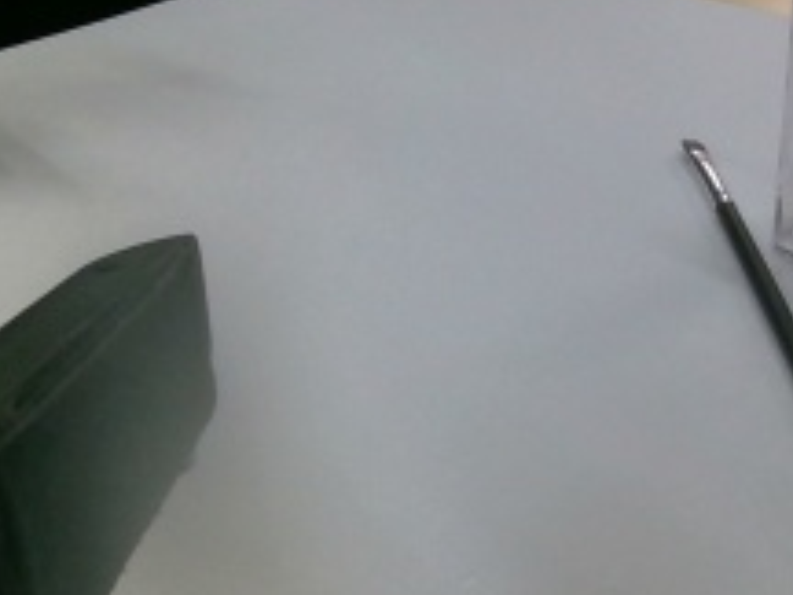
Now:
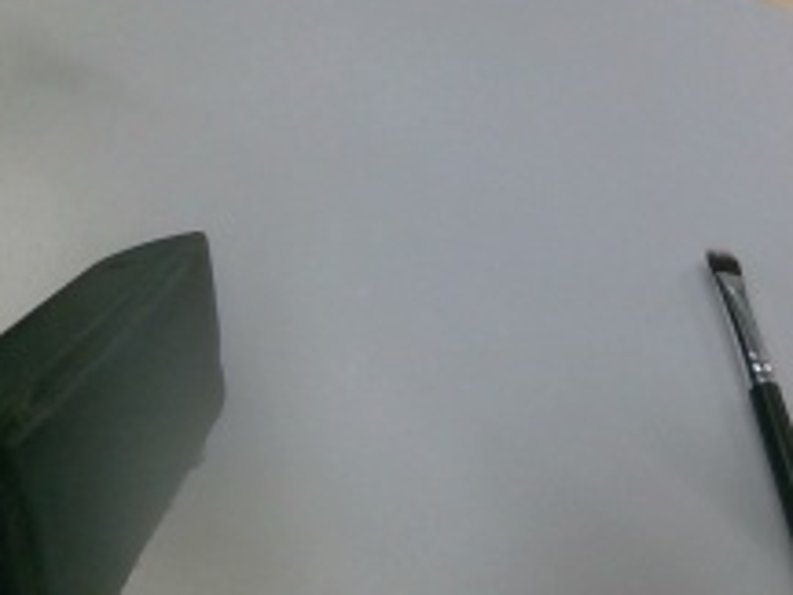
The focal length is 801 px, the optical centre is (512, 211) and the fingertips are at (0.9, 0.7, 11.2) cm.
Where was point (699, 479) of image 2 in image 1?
[685, 256]
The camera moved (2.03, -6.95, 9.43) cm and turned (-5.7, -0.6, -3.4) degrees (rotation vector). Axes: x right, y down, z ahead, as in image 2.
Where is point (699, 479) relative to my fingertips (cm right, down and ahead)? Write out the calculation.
Match in image 1: (685, 256)
Lens distortion: small
With the camera's turn undone = (685, 256) rotated by (5.7, 0.6, 3.4) degrees = (693, 187)
Parallax in y = 187 - 479 = -292 px
Pixels from centre = 187 - 211 = -24 px
Depth = (focal length * move down - pixels from centre * move ahead) / parallax = (801 * (-6.95) - (-24) * 9.43) / (-292) = (-5566.95 - (-226.32)) / (-292) = -5340.63 / (-292) = 18.3 cm
Right of the camera = (x - centre x) * depth / focal length = (699 - 512) * 18.3 / 801 = 4.3 cm
Down from the camera = (y - centre y) * depth / focal length = (479 - 211) * 18.3 / 801 = 6.1 cm
From the fingertips = (right, down, depth) - fingertips = (4.3, 6.1, 18.3) - (0.9, 0.7, 11.2) = (3.4, 5.4, 7.1) cm
Is that point where the fingertips would close? no
